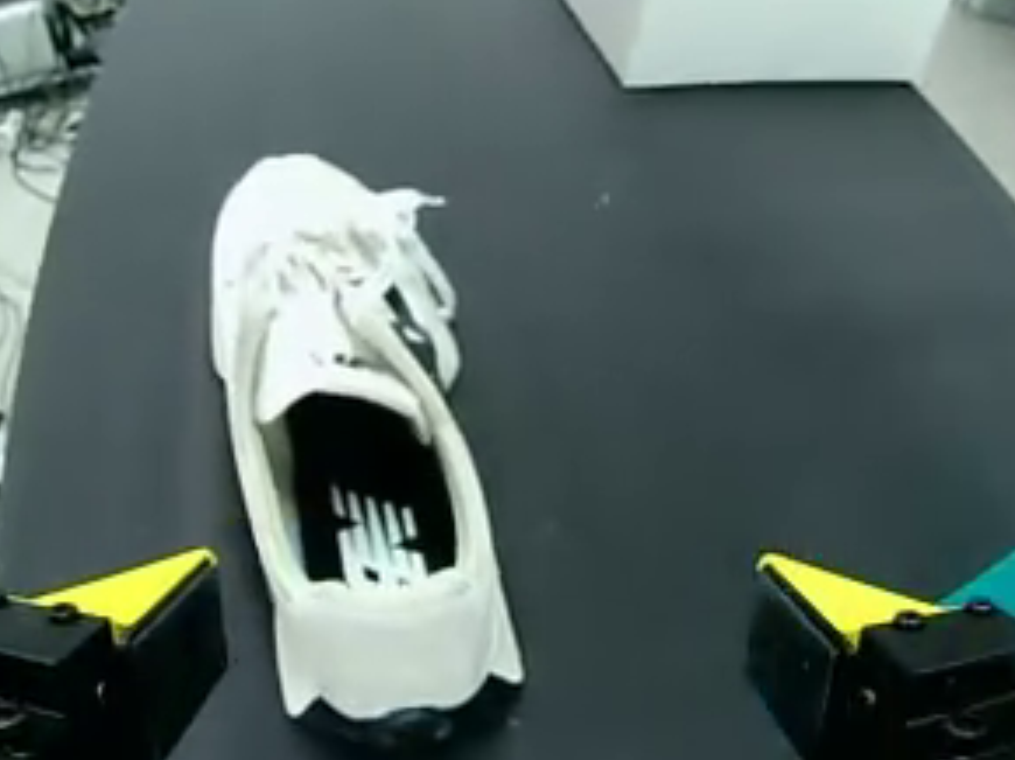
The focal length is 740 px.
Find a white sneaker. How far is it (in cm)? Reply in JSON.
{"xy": [334, 341], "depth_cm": 25.2}
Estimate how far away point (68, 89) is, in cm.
168.9
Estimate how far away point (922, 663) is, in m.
0.06
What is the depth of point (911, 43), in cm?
54.5
